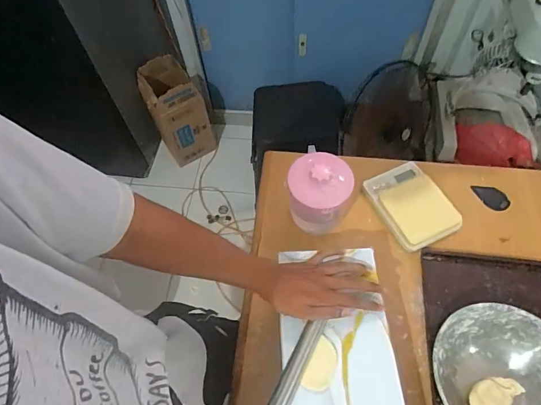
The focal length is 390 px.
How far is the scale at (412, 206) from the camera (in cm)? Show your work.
Edge pixels: (388, 170), (439, 240)
True span ≈ 18.4 cm
Apparent span = √((439 - 388)² + (240 - 170)²) = 87 px
Distance from the camera = focal length · true span / apparent span = 390 · 18.4 / 87 = 82.5 cm
